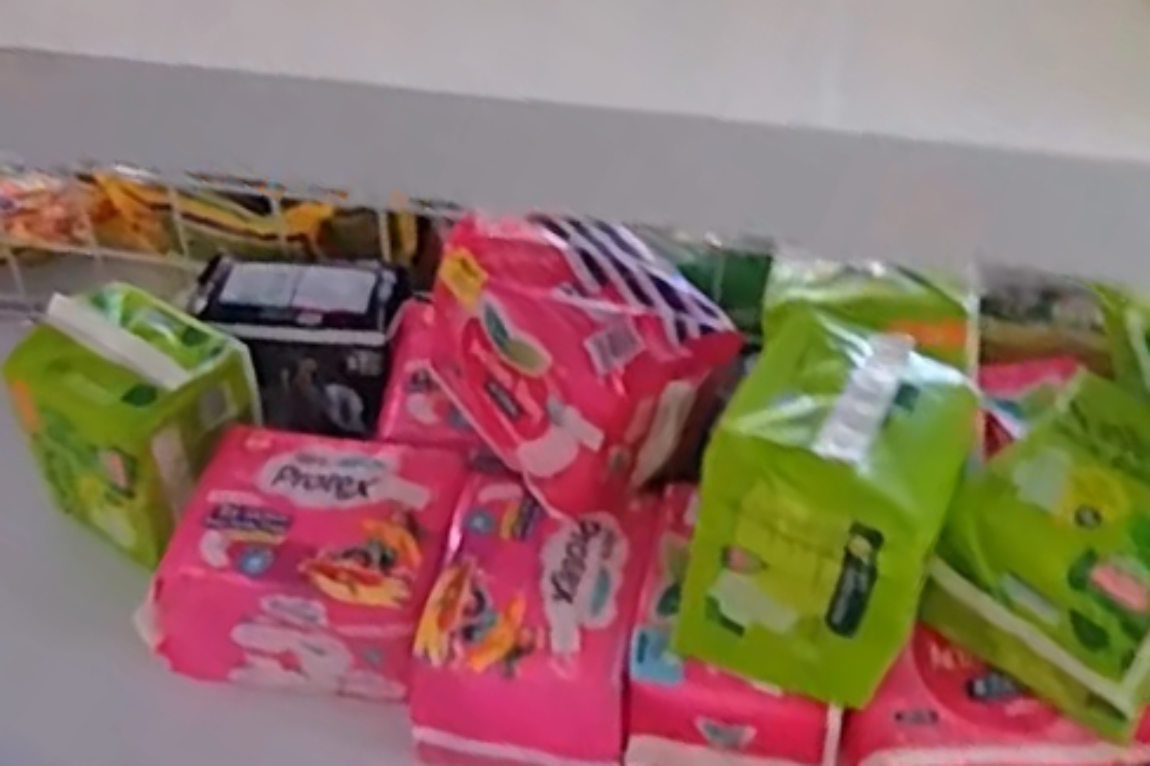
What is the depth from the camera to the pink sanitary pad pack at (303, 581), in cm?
67.4
